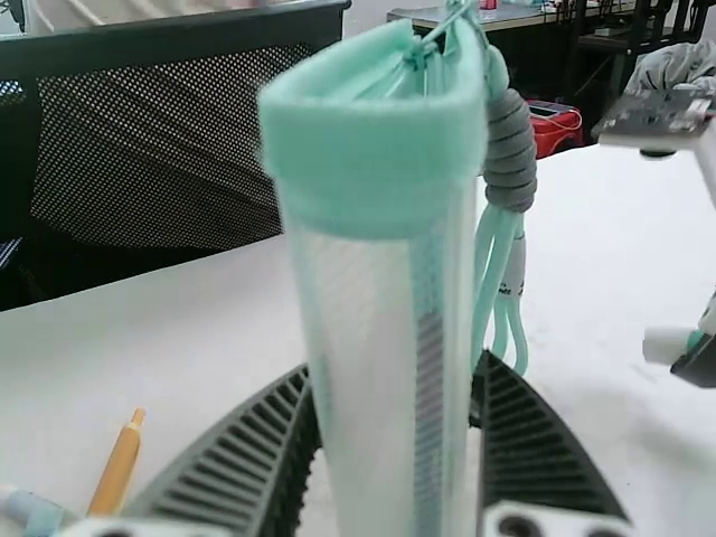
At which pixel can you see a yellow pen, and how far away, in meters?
[118, 463], 0.251 meters

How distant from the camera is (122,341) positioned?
34.6cm

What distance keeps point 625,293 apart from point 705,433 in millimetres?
114

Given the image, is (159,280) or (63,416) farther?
(159,280)

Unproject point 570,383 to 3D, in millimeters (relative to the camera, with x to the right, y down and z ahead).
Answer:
(119, 64, 285)

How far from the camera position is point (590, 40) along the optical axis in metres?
1.79

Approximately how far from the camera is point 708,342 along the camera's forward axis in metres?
0.23

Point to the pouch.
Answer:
(369,337)

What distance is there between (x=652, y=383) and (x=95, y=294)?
0.39 m

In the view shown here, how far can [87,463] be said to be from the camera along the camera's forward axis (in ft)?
0.87

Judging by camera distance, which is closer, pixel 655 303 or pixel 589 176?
pixel 655 303

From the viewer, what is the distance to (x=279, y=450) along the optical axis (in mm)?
95

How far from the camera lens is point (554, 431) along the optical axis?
94mm

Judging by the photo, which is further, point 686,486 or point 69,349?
point 69,349

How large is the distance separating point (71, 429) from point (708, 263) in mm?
436

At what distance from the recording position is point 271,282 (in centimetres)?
39.0

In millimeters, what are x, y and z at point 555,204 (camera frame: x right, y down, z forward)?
(179, -59, 460)

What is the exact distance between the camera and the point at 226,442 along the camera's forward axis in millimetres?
96

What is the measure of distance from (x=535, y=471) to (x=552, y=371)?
0.23 metres
